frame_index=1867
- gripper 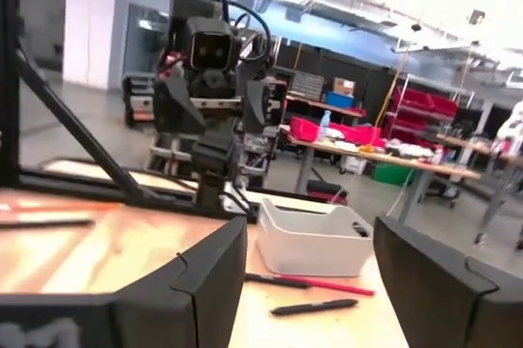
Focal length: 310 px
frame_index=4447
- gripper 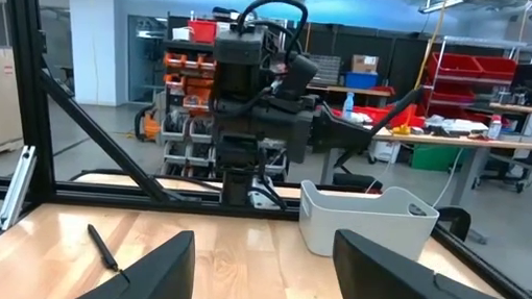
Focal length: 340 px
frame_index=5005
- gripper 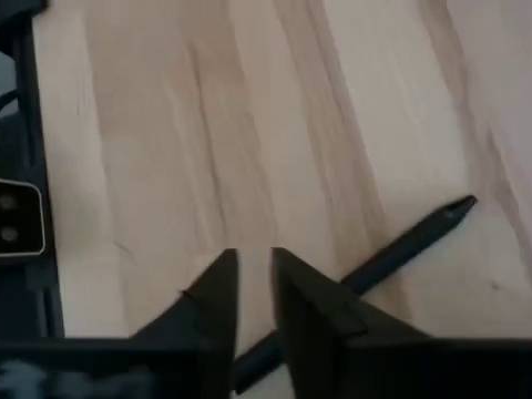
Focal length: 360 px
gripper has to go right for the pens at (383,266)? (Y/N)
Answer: Y
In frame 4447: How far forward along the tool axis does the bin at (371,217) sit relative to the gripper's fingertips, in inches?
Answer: 13.7 inches more.
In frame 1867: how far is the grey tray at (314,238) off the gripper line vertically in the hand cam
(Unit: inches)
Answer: Around 8.1 inches down, I think.
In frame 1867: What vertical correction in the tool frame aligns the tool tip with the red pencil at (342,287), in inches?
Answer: About 11.3 inches down.
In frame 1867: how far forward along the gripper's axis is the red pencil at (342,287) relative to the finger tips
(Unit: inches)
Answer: The red pencil at (342,287) is 12.1 inches ahead.
